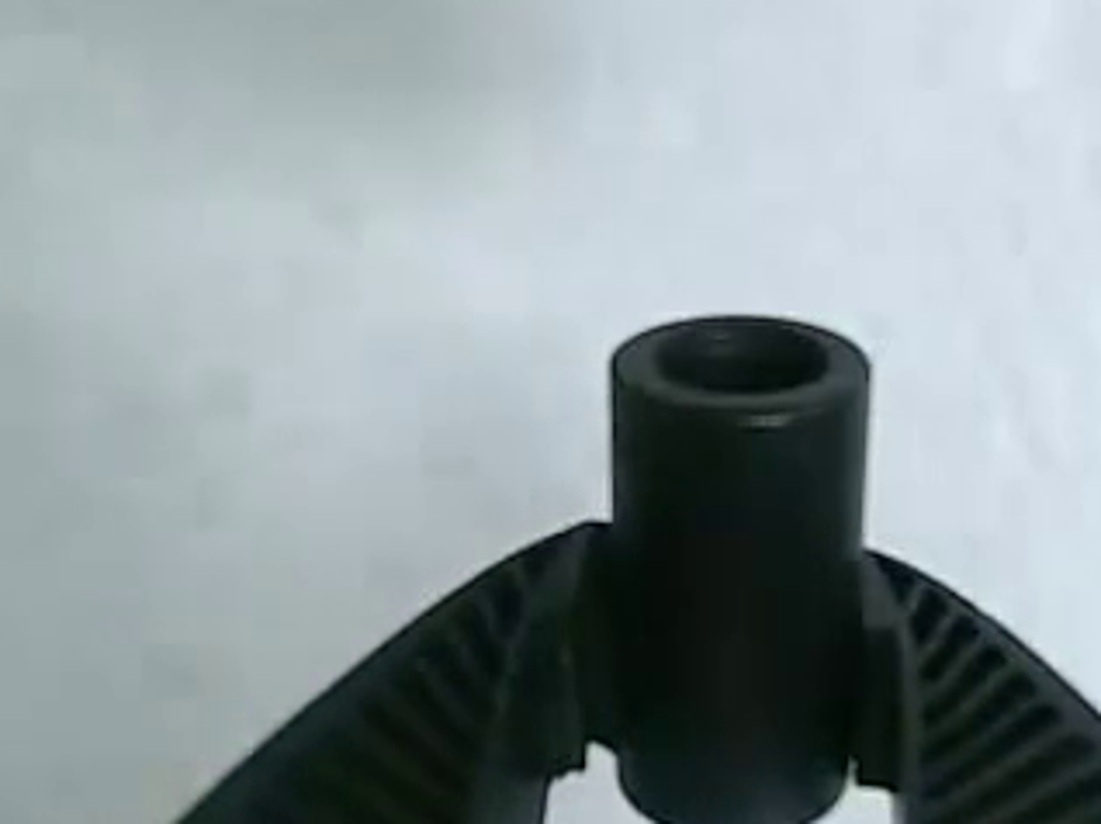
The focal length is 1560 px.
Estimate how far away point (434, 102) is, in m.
0.173
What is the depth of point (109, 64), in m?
0.173
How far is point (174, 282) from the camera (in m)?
0.184
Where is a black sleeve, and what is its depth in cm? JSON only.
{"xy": [735, 538], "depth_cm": 11.6}
